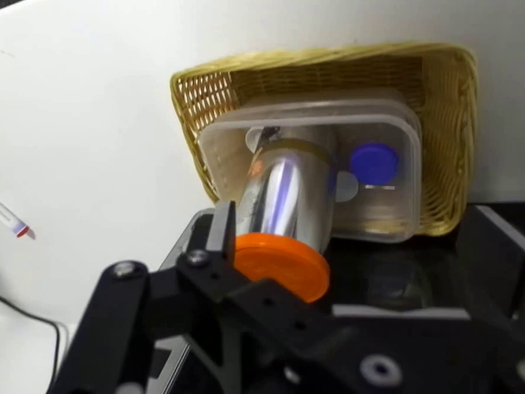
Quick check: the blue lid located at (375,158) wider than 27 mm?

Yes.

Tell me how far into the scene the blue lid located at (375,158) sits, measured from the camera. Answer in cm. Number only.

33.8

